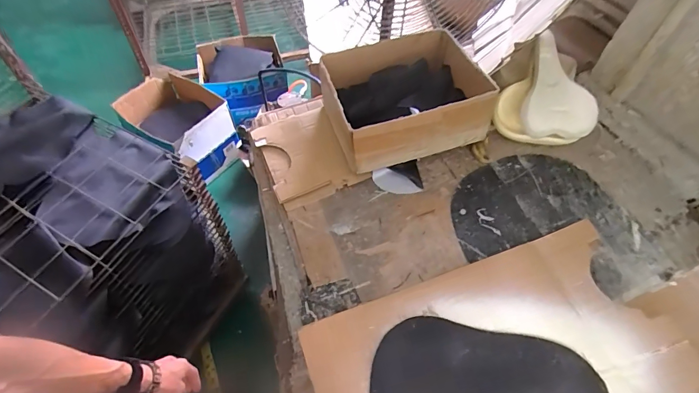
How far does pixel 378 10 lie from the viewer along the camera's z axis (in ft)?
3.731

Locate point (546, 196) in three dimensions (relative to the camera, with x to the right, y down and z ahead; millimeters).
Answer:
(423, 0, 850)

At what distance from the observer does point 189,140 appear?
5.365ft

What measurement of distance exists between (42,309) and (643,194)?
1.274m

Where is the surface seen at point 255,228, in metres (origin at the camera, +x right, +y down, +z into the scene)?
(-0.426, 0.147, 1.696)

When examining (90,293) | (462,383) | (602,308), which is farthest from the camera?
(90,293)

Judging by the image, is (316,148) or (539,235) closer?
(539,235)

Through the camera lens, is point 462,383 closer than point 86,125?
Yes

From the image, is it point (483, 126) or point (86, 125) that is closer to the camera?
point (483, 126)

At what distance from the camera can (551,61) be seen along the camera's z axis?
0.898m

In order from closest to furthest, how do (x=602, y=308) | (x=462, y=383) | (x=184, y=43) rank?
(x=462, y=383)
(x=602, y=308)
(x=184, y=43)

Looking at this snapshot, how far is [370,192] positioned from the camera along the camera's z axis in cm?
86.2

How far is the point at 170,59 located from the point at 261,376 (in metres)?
1.985

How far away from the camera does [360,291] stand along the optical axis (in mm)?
741

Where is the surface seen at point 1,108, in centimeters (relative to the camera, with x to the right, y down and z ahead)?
(-110.9, -28.0, 115.6)

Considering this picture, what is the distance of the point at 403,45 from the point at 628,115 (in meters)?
0.550

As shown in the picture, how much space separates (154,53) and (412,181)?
7.402ft

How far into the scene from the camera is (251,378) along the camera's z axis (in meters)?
1.371

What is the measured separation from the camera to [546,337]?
670 millimetres

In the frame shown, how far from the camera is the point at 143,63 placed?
233.0 centimetres

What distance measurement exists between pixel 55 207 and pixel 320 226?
627 mm

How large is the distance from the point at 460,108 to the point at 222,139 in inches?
53.53

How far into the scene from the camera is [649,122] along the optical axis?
2.971 feet
